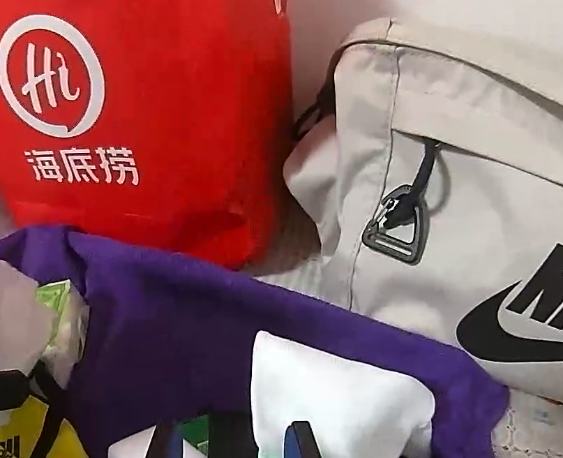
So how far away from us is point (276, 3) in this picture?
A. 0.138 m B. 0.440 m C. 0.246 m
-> C.
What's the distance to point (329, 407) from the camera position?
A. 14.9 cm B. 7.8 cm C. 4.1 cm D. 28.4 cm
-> A.
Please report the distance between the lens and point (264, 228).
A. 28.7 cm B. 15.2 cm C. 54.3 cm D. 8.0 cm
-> A.
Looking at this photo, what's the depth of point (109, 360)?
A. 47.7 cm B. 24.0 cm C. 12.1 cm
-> B.
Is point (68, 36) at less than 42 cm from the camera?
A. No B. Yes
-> B.
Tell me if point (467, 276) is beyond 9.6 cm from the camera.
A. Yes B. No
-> A.
